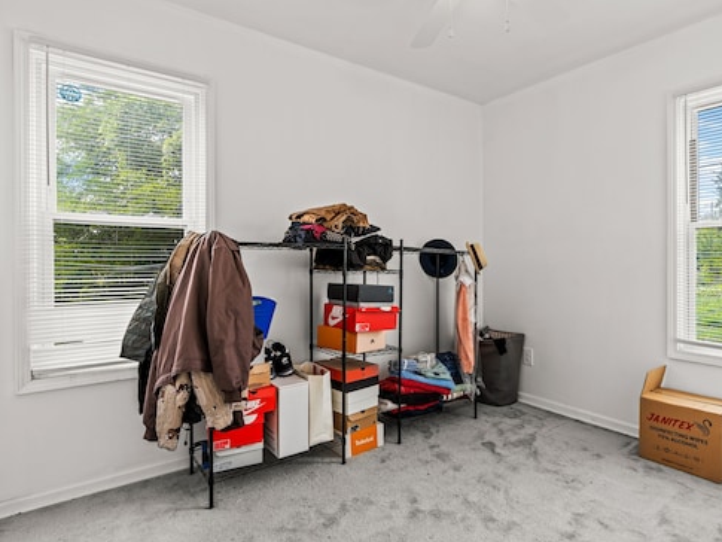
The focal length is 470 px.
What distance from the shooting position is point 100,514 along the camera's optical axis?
2.34m

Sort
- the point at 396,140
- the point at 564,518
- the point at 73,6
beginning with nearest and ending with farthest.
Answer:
the point at 564,518 → the point at 73,6 → the point at 396,140

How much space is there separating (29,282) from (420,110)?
9.25 ft

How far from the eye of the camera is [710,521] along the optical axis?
2.00 metres

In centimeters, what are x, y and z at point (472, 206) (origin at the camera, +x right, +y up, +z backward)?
(100, 57, -412)

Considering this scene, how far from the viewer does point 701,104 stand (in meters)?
2.69

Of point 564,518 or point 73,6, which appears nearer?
point 564,518

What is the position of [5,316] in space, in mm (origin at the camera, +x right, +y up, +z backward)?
(-1642, -211, -2373)

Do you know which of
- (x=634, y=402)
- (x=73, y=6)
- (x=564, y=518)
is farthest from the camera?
(x=634, y=402)

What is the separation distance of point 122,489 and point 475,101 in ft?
12.3

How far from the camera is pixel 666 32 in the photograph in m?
2.77

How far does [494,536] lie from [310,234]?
177 cm

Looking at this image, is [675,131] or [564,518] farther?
[675,131]

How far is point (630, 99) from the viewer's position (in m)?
3.02

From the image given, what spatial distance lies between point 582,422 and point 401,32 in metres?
2.93

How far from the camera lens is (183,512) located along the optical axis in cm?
231

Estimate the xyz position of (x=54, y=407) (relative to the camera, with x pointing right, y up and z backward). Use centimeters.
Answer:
(-149, -67, -249)

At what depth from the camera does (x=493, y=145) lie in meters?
4.05

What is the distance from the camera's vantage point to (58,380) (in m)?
2.49

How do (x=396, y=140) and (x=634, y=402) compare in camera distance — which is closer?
(x=634, y=402)

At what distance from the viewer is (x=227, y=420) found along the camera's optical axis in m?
2.12

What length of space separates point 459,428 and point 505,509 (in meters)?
1.09

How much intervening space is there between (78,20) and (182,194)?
3.16 ft
